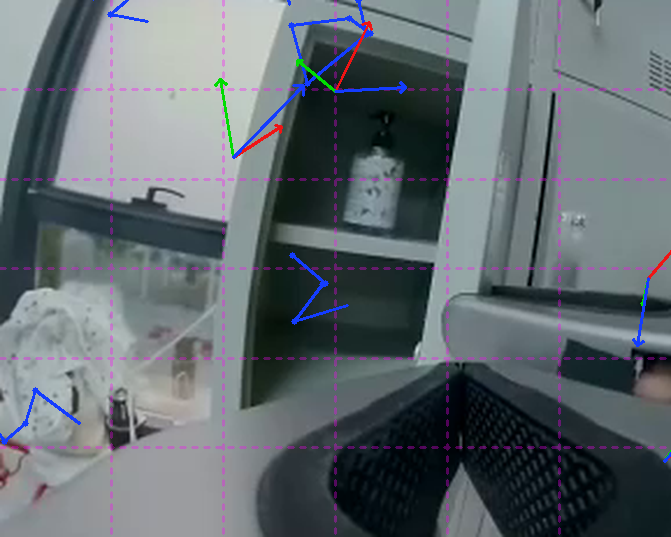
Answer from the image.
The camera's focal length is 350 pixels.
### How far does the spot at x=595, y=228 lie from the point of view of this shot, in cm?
34.6 cm.

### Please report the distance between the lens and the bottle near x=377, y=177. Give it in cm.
44.4 cm.

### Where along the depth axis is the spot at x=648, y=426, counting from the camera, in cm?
5.6 cm.

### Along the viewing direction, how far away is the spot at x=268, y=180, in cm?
34.2 cm.

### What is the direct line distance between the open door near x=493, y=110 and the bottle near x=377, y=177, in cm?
31.8 cm.

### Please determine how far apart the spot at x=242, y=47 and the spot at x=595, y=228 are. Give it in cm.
108.9 cm.

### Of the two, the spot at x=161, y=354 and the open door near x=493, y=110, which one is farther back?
The spot at x=161, y=354.

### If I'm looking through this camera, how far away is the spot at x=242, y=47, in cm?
98.3 cm.

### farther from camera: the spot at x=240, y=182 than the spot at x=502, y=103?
Yes.

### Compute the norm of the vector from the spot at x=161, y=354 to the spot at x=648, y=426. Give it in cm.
142.4 cm.

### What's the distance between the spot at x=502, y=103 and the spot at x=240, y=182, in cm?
27.0 cm.

